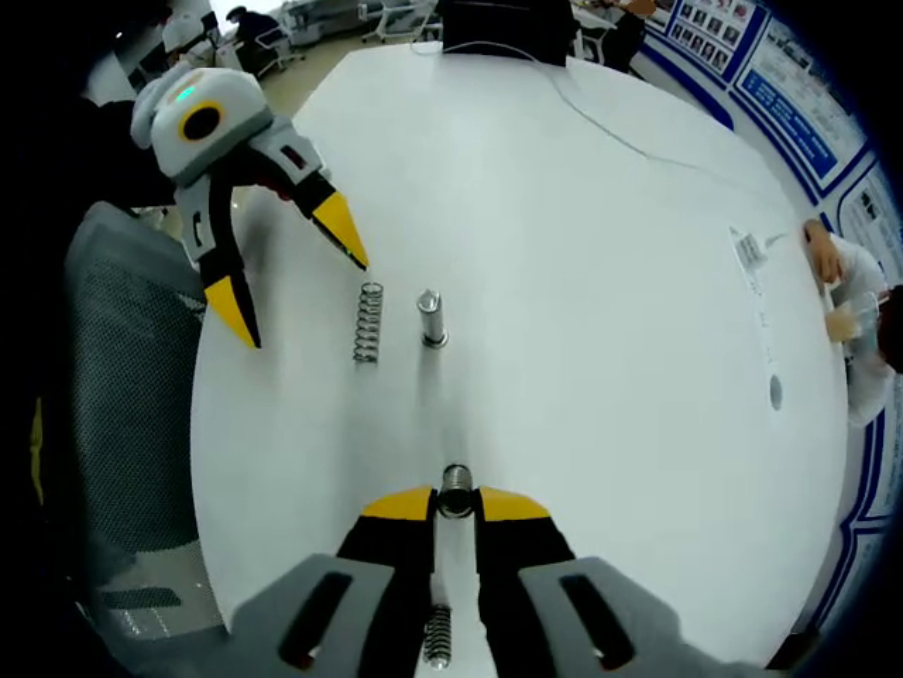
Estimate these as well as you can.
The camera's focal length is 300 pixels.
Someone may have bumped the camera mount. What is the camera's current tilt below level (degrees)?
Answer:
73 degrees.
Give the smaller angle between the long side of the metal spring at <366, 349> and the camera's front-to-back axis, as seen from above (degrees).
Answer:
1 degree.
